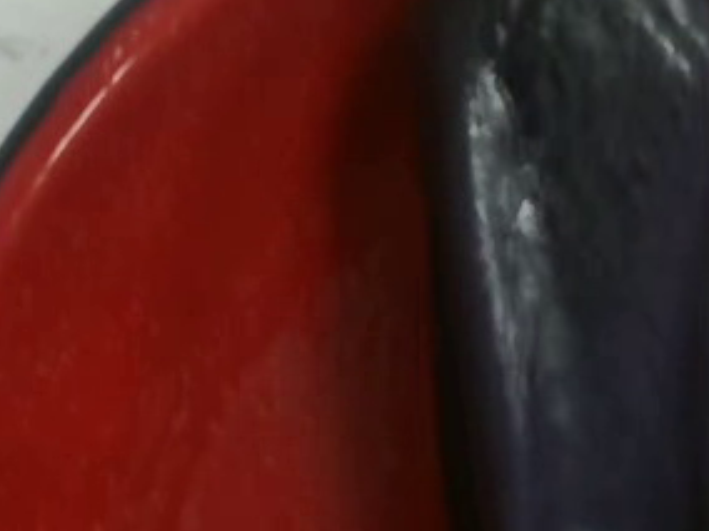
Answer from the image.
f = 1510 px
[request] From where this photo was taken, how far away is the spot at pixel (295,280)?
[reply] 223 millimetres
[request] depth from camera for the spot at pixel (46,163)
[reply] 204 millimetres
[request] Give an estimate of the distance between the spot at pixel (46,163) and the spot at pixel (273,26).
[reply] 36 millimetres
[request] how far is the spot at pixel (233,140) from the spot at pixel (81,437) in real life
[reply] 47 millimetres
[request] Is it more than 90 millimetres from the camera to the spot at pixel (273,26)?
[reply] yes
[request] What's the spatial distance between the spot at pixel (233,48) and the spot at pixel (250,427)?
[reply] 55 millimetres
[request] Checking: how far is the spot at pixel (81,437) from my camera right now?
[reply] 213 millimetres
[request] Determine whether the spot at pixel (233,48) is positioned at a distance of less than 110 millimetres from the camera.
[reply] no
